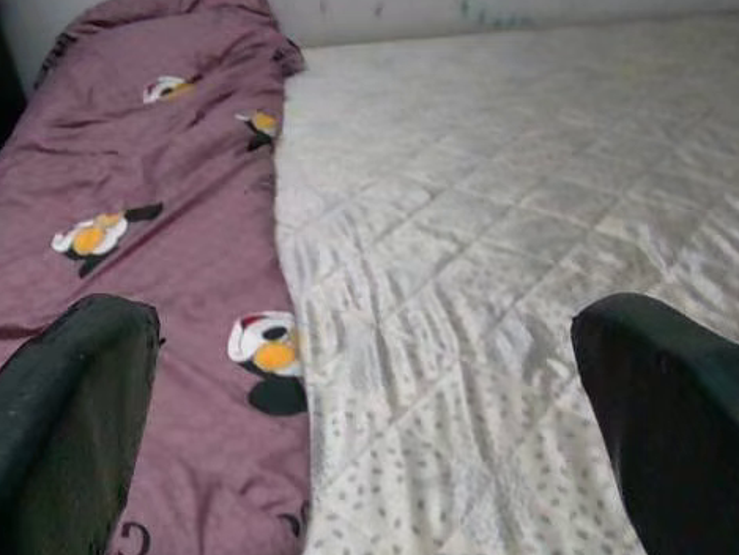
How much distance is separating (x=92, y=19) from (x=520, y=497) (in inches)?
46.30

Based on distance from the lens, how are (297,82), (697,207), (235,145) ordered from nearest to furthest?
1. (697,207)
2. (235,145)
3. (297,82)

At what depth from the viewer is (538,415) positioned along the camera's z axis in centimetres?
54.6

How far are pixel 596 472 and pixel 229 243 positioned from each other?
0.439m

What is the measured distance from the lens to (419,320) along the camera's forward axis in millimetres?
646

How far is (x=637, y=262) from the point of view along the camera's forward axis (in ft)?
2.341

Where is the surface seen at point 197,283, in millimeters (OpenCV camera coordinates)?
(-180, 6, 662)

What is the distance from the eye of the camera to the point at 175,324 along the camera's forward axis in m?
0.611

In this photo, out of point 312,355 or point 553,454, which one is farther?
point 312,355

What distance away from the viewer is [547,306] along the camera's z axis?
65.8 cm

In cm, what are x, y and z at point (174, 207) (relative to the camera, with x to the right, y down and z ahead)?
(-24.3, -8.7, 78.1)

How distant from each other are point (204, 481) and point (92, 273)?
1.130 feet

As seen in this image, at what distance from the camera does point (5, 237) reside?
76.2 cm

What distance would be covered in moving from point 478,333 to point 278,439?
22.7 centimetres

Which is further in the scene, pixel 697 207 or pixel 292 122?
pixel 292 122

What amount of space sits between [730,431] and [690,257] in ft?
2.359

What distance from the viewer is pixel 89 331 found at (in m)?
0.078

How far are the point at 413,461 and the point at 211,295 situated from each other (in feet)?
0.880

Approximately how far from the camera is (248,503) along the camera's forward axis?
0.451 metres

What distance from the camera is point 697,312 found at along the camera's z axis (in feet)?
2.117

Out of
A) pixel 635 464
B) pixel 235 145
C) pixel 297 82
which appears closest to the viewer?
pixel 635 464

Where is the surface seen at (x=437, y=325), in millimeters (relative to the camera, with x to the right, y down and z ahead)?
(66, 48, 638)

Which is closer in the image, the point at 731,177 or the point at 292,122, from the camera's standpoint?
the point at 731,177
